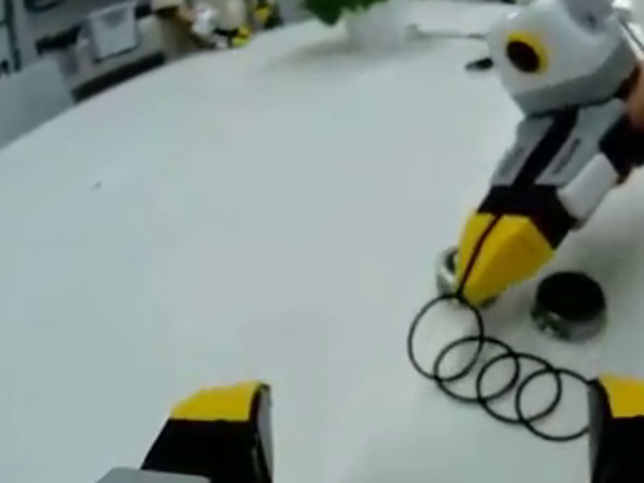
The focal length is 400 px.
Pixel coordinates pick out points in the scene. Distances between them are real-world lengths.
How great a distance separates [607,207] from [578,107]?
13.1 centimetres

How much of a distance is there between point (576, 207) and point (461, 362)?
0.101m

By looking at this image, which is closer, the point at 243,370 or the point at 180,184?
the point at 243,370

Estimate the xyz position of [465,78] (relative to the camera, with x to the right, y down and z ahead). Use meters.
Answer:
(0.219, -0.259, 0.572)

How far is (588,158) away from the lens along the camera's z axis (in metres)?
0.162

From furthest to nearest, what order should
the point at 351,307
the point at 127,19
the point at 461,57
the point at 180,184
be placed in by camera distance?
the point at 127,19 → the point at 461,57 → the point at 180,184 → the point at 351,307

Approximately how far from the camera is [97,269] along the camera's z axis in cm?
31.5

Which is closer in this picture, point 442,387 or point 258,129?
point 442,387

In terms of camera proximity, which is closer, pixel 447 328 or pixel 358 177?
pixel 447 328

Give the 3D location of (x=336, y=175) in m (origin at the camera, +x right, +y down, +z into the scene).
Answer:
(0.013, -0.062, 0.374)

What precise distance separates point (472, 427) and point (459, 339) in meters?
0.054

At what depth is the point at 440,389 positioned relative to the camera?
0.621ft

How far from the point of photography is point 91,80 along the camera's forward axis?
1.936 meters

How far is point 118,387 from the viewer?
0.717 feet

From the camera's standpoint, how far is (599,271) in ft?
0.727

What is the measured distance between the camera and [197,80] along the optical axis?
0.791 m

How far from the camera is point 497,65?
21.2cm

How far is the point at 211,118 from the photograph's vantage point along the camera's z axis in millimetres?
566

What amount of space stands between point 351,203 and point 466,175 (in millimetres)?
109

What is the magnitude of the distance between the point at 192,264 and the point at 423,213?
18.5 cm

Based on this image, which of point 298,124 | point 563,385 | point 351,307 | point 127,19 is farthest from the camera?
point 127,19

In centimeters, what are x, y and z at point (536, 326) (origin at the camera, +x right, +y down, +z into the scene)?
(12.0, 5.2, 20.4)

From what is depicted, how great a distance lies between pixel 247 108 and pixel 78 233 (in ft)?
1.026
